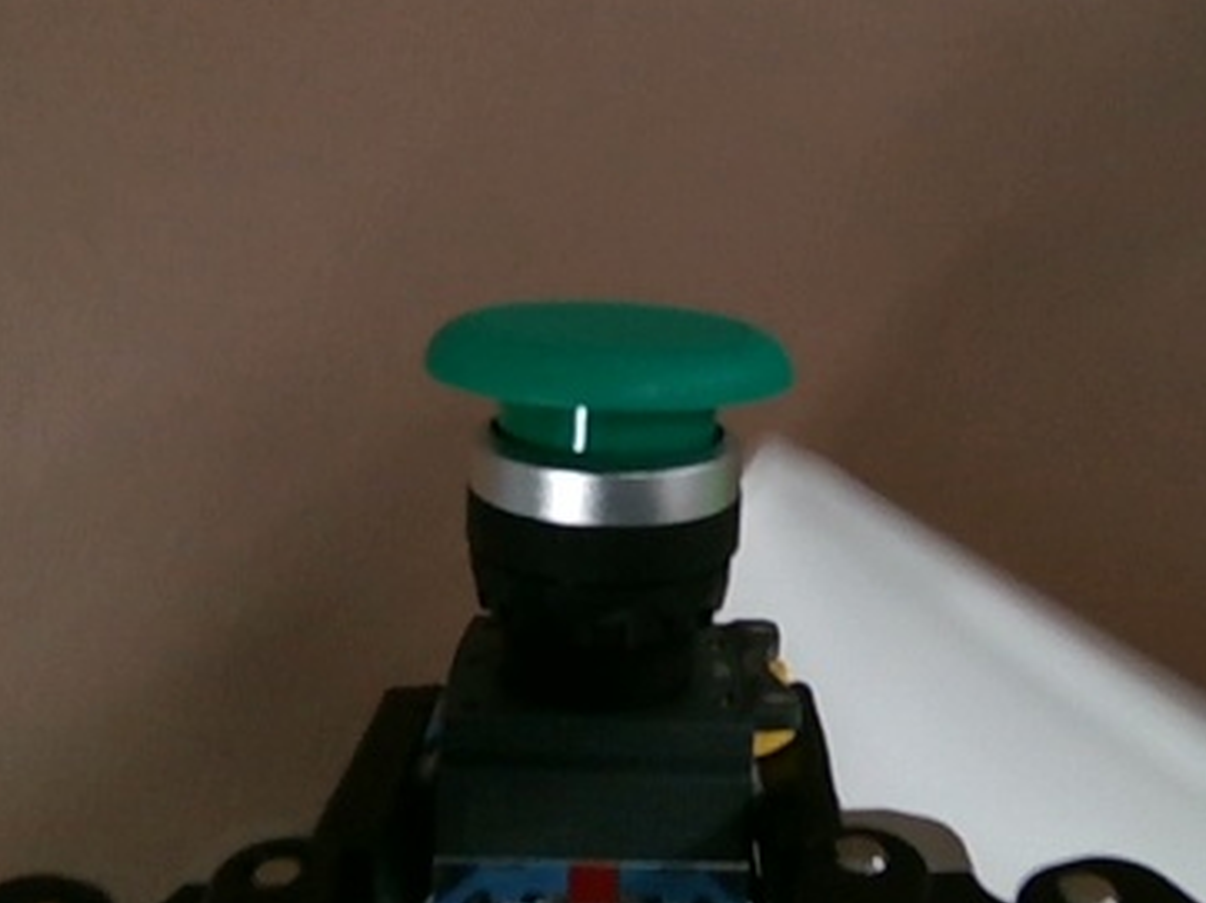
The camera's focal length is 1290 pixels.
Along the viewing direction, how far away is the button at (607, 358) in inches? Return JSON.
=> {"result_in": 4.8}
What does the button at (607, 358) measure lengthwise in inches? Return JSON.
=> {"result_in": 1.3}
depth from camera for the drawer at (1041, 718)
In inches, please. Return JSON.
=> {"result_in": 13.5}
